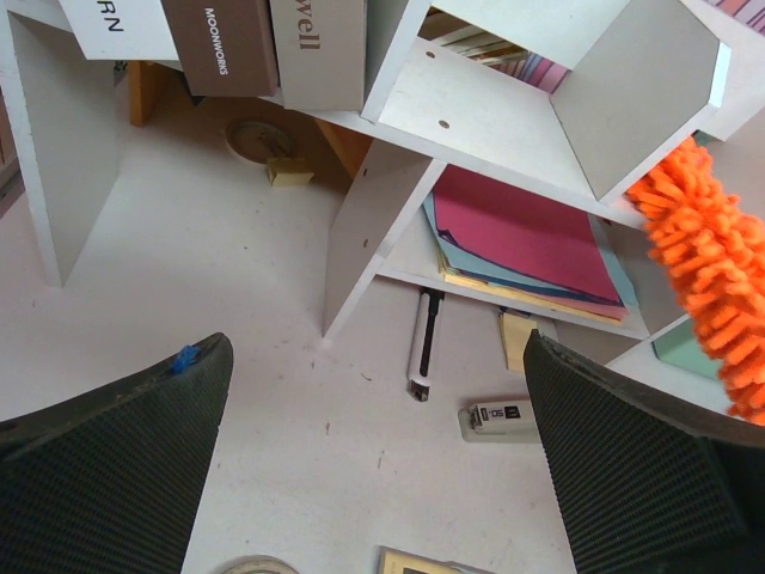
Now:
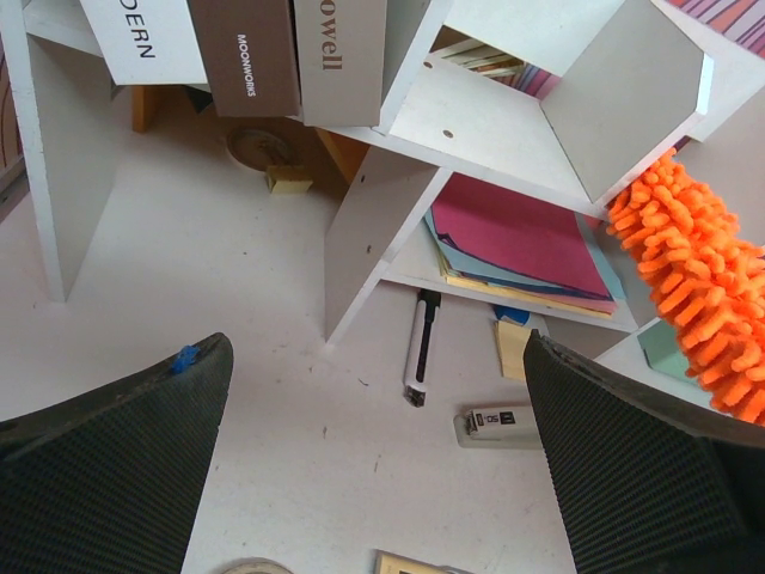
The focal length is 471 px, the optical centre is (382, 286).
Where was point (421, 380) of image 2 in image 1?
[425, 375]
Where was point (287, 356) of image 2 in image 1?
[289, 352]
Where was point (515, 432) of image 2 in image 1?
[520, 426]
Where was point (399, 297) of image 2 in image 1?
[402, 293]
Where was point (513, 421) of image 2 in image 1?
[518, 415]
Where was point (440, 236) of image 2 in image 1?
[440, 232]
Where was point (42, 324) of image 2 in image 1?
[42, 321]
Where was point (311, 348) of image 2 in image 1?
[313, 343]
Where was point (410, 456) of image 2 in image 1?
[414, 451]
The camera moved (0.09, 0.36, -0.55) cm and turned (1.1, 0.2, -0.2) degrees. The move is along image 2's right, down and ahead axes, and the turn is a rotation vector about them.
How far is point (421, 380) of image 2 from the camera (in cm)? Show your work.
In image 1: (425, 375)
Lens distortion: small
With the camera's turn undone = (425, 375) rotated by (-1.1, -0.2, 0.2) degrees = (423, 385)
Shift in y = 385 − 380 = 5 px, too small to triangulate
Estimated depth ≈ 49.0 cm
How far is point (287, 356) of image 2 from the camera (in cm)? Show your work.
In image 1: (289, 352)
Lens distortion: small
With the camera's turn undone = (289, 352) rotated by (-1.1, -0.2, 0.2) degrees = (287, 361)
Shift in y = 361 − 356 = 5 px, too small to triangulate
Estimated depth ≈ 45.4 cm
